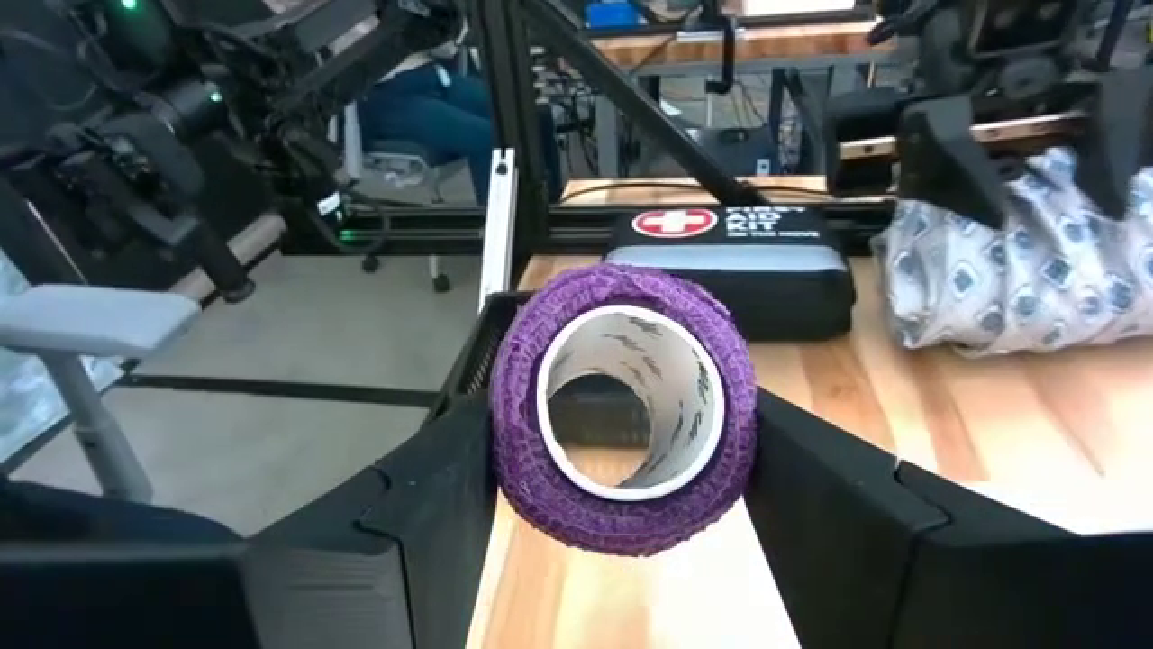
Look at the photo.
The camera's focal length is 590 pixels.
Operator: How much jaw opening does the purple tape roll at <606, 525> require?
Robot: It measures about 0.042 metres.
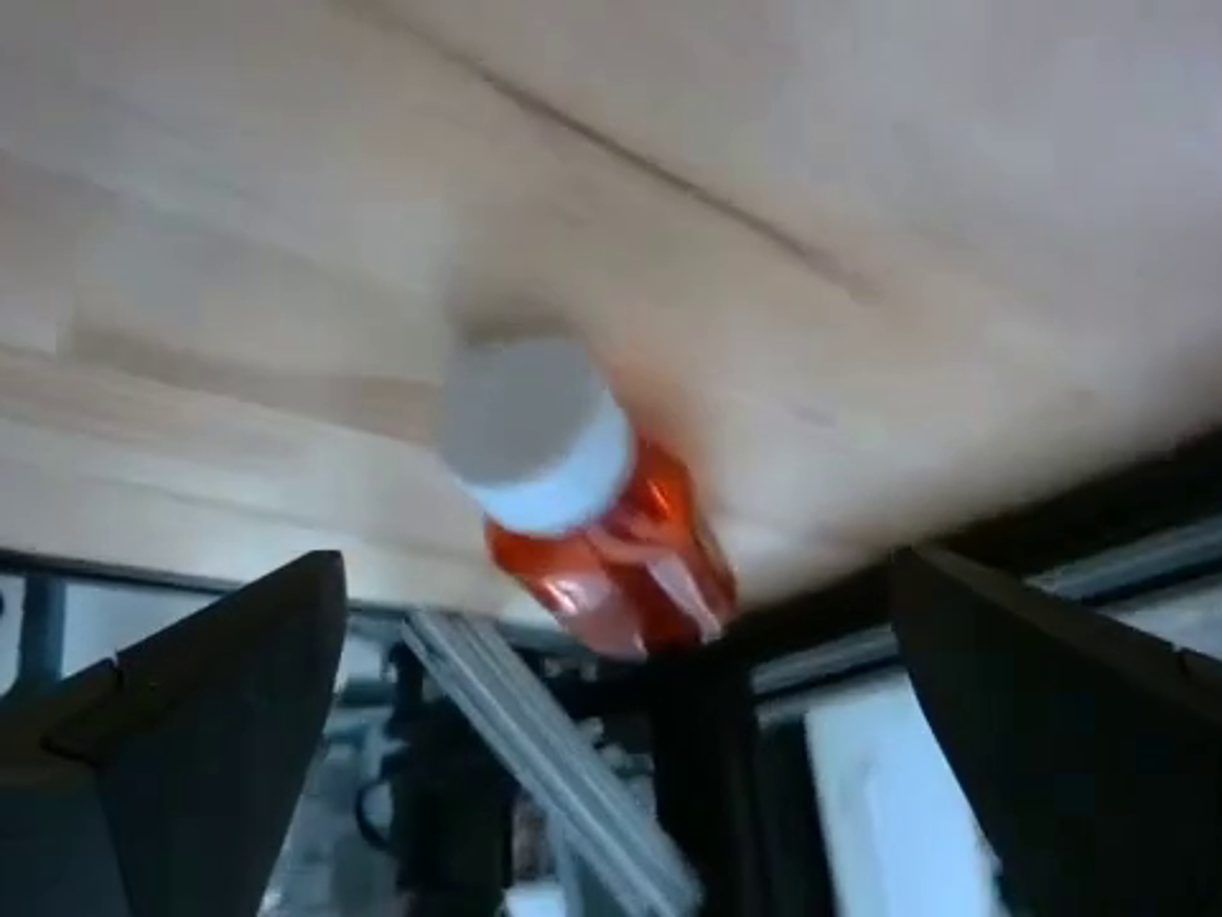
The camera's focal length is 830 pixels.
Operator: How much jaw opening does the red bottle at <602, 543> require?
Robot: It measures about 0.040 metres.
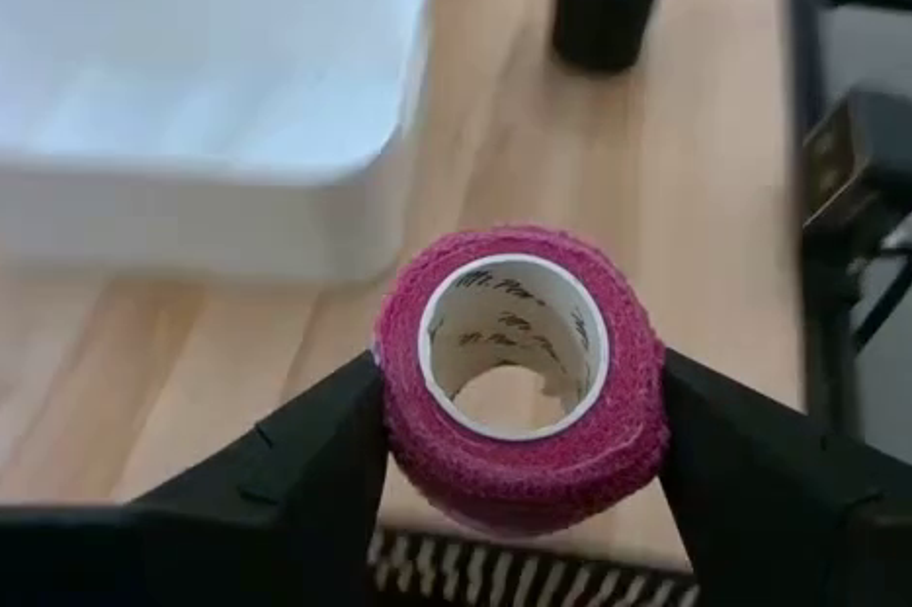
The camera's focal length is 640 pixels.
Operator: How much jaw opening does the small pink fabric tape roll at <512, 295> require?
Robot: It measures about 0.042 metres.
